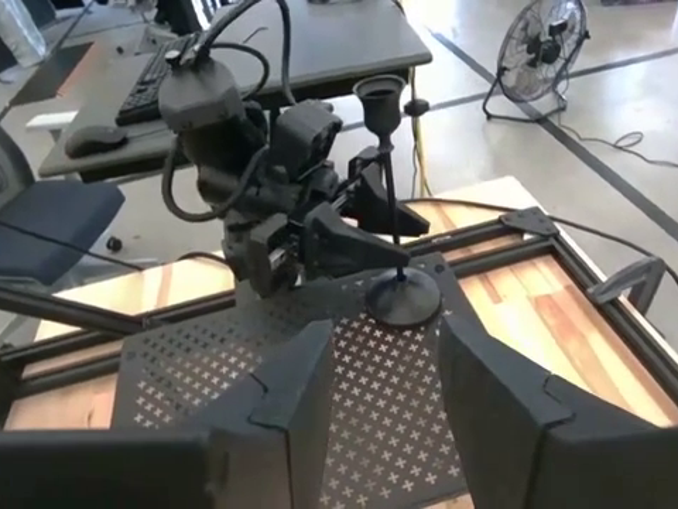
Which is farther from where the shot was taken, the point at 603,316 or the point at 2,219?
the point at 2,219

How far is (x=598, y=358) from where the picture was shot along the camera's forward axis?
1.612 feet

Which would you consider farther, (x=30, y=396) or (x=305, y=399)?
(x=30, y=396)

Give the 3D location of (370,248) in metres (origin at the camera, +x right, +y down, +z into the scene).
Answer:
(0.024, -0.005, 0.339)

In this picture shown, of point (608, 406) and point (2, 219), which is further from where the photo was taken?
point (2, 219)

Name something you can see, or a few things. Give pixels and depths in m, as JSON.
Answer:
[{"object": "black candle stick holder", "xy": [403, 296], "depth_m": 0.405}]

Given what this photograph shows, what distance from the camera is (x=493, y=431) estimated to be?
76 mm

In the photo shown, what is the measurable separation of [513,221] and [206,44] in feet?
1.515

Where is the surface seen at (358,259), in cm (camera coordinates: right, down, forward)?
(1.5, 0.4, 34.9)

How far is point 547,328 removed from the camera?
52.9cm

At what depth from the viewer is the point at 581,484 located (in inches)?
2.10

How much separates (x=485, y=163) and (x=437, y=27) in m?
1.997

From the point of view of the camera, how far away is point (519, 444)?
6.8cm

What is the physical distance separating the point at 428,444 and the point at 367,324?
0.386 ft

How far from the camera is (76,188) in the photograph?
5.714ft

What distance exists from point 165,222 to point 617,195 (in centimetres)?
206.8

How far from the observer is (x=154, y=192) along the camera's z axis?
2.469 m

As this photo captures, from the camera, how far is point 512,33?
2.201m
